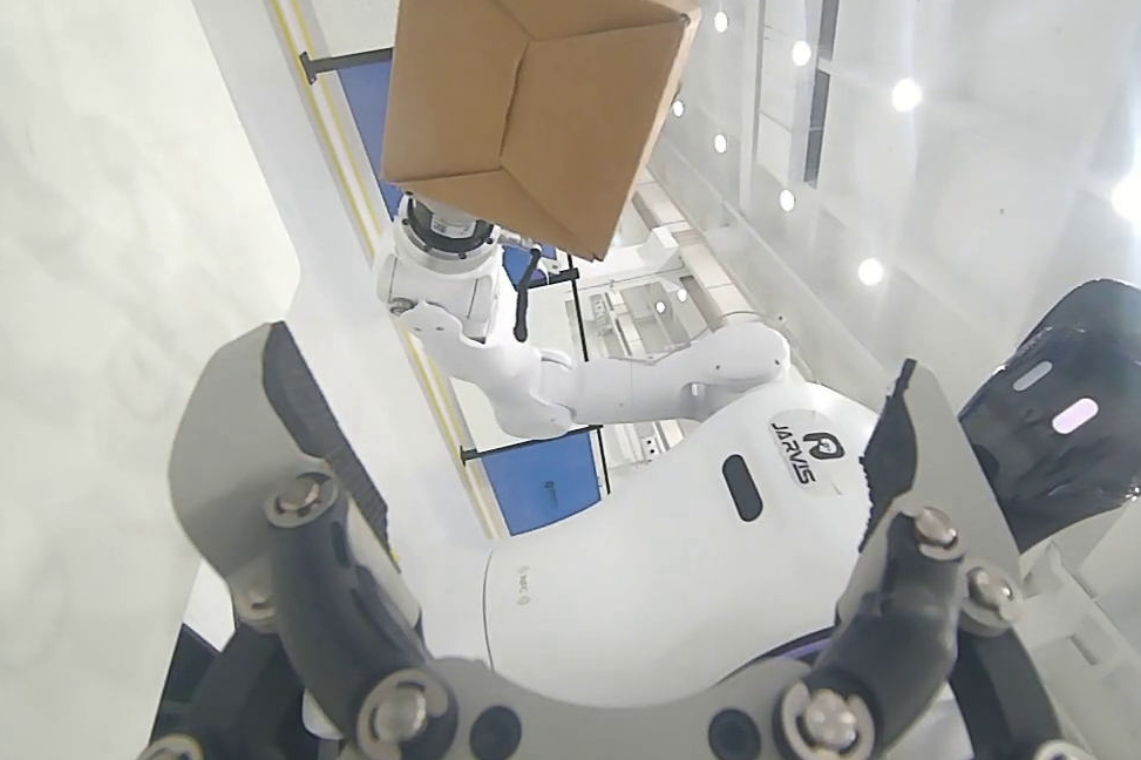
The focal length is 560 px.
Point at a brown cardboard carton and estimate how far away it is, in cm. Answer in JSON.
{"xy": [540, 61], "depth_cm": 16.0}
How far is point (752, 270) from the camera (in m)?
7.406
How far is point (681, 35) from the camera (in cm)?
15.1
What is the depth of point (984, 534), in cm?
8.7
